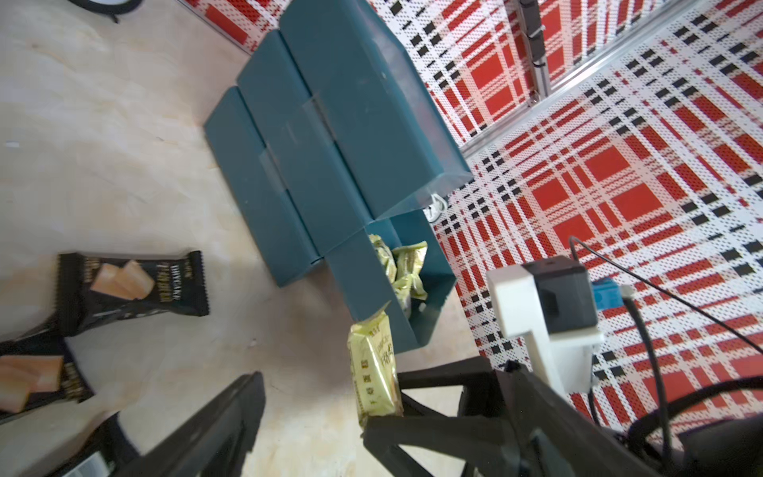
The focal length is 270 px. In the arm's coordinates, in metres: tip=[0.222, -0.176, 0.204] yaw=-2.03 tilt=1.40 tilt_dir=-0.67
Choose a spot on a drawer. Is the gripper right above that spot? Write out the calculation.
Drawer: at (260, 194)
Spot straight below the gripper: (160, 464)
Error right in the image: about -0.037 m (measured parallel to the ground, though from here the point appears right of the landing spot)
Error up in the image: about 0.210 m
Image right, in the arm's axes = (cos(yaw), sin(yaw)) = (cos(-2.03), sin(-2.03)) = (-0.443, -0.896)
Image up, in the arm's axes = (-sin(yaw), cos(yaw)) = (0.896, -0.443)
Move = error right * image right + error up * image up = -0.037 * (-0.443, -0.896) + 0.210 * (0.896, -0.443) = (0.205, -0.060) m
Target = tip + move = (0.222, -0.176) + (0.205, -0.060) = (0.427, -0.236) m
Length of the move = sqrt(0.205^2 + (-0.060)^2) = 0.214 m
Lined up (within 0.02 m)? 0.214 >= 0.02, so no
